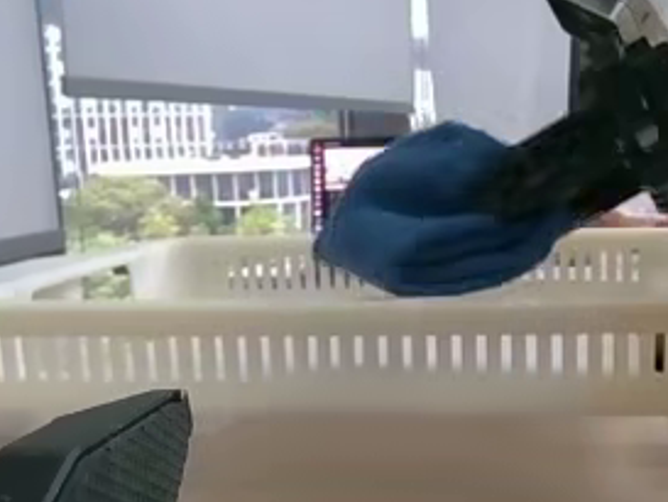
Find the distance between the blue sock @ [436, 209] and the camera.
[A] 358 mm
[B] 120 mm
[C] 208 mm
[A] 358 mm
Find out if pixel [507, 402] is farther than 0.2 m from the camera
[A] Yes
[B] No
[A] Yes
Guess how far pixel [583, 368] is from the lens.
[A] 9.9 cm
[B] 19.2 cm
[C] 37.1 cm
[C] 37.1 cm
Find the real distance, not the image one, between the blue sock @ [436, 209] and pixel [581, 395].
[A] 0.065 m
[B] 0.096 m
[B] 0.096 m
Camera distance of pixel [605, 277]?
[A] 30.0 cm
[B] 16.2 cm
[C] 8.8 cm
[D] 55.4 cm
[D] 55.4 cm
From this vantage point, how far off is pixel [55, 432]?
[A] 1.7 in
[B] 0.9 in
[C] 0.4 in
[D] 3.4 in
[D] 3.4 in
